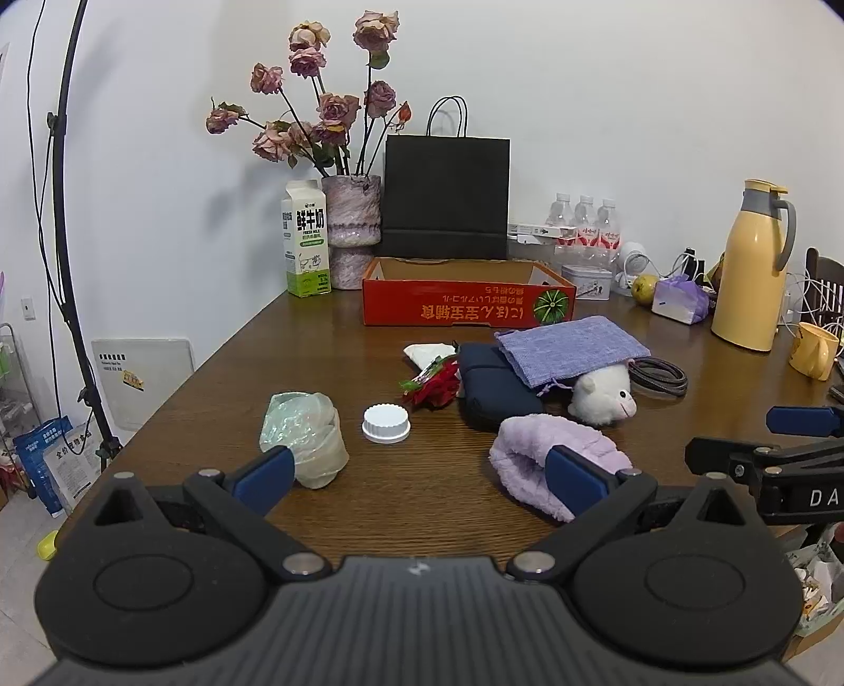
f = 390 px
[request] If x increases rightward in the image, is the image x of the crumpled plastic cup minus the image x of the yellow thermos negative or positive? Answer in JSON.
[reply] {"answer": "negative"}
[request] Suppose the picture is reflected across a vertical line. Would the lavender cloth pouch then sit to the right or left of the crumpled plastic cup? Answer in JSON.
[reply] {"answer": "left"}
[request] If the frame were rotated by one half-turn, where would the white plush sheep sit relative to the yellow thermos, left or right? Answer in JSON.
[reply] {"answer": "right"}
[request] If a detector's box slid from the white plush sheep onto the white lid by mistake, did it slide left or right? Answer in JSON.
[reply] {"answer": "left"}
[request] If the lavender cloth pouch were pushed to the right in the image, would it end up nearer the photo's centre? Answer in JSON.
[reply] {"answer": "no"}
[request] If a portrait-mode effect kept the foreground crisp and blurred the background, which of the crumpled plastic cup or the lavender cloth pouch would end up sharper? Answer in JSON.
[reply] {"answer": "the crumpled plastic cup"}
